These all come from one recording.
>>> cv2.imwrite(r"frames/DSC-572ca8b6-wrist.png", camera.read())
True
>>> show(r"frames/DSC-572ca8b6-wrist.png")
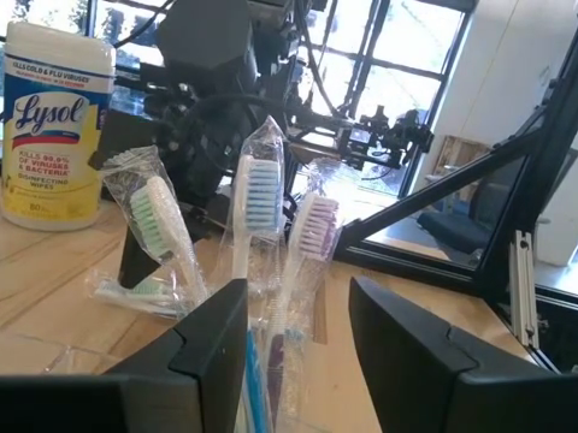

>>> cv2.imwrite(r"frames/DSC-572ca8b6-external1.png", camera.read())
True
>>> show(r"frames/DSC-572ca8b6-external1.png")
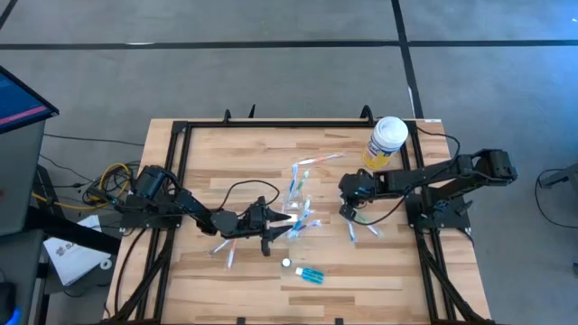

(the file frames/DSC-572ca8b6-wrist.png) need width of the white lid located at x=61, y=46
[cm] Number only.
3.5

